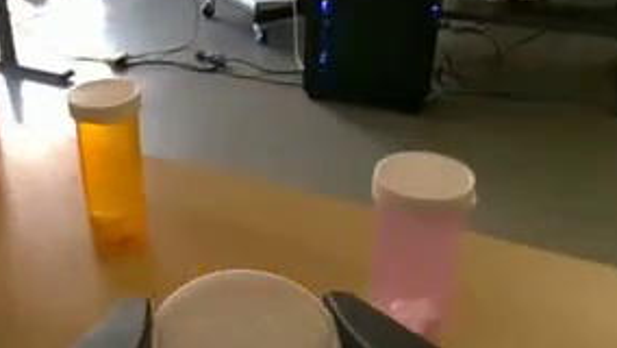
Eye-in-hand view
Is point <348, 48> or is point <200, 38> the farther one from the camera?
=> point <200, 38>
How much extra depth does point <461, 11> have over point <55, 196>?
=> 271 cm
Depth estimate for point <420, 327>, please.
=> 21 cm
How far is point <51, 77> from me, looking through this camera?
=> 293 cm
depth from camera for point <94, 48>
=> 321 cm
